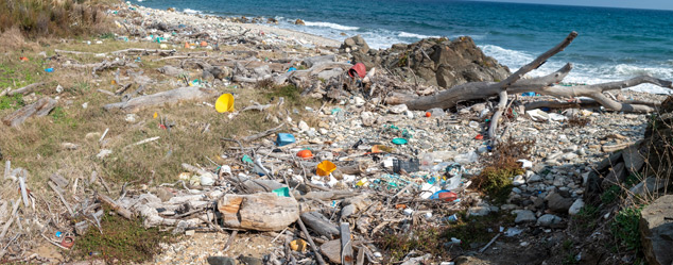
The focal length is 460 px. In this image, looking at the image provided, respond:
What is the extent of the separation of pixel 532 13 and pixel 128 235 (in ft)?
263

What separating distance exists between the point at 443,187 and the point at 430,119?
324 cm

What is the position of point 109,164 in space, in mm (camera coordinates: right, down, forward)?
(-2746, 385, 5521)

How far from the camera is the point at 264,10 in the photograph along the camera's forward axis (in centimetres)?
5031

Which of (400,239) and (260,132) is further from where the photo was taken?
(260,132)

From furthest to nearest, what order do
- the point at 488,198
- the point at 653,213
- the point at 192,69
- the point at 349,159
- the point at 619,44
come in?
the point at 619,44 > the point at 192,69 > the point at 349,159 > the point at 488,198 > the point at 653,213

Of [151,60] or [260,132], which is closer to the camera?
[260,132]

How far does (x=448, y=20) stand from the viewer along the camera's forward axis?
48324 mm

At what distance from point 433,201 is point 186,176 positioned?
3.00 metres

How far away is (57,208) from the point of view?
14.8 feet

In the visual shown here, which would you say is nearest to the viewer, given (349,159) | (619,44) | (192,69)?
(349,159)

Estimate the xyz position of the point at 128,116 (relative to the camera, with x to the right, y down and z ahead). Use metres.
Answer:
(-3.36, -0.26, 7.38)

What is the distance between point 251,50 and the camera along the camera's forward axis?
1384 centimetres

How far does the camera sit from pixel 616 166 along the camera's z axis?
188 inches

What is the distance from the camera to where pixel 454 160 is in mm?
6798

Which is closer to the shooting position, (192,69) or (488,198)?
(488,198)

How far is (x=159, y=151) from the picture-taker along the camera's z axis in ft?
20.1

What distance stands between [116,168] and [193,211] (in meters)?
1.36

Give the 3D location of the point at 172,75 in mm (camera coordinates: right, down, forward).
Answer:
(-3726, -1300, 10375)

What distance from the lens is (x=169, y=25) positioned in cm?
1815

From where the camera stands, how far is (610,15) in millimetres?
76783

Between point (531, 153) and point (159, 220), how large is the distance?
5068 mm

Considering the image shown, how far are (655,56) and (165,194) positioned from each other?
90.7 feet
